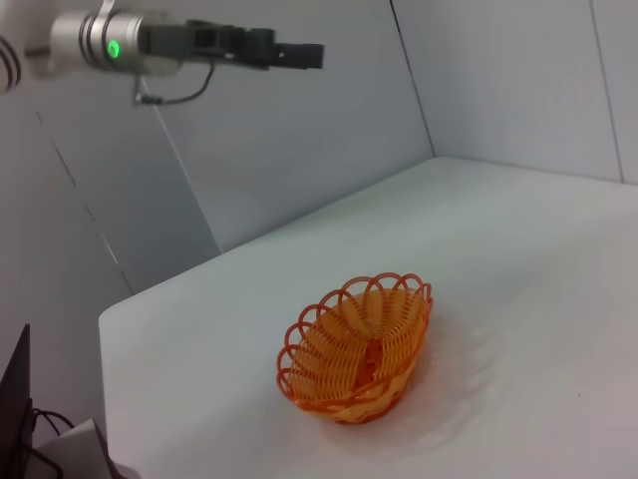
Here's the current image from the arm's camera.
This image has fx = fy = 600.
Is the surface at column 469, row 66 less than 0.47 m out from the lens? no
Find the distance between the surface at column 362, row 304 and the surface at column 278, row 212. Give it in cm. roughly 45.7 cm
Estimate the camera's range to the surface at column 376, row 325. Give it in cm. roughly 60.9 cm
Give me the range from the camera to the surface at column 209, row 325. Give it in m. roughly 0.783 m
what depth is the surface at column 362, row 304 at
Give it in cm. roughly 62.1 cm
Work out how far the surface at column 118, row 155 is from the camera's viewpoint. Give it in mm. roughly 1204 mm
